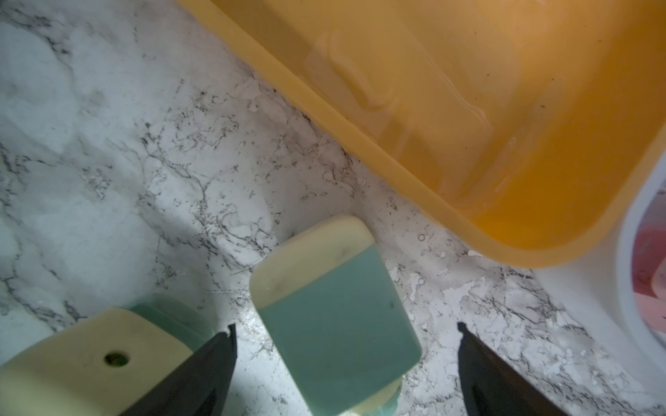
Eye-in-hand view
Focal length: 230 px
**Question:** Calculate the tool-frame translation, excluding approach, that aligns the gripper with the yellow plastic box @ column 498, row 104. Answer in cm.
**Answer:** right by 11.8 centimetres, up by 7.7 centimetres

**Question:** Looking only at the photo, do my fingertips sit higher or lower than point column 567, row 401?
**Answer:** higher

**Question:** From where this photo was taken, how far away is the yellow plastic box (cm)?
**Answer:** 17.4 centimetres

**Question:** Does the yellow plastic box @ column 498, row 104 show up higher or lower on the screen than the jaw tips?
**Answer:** higher

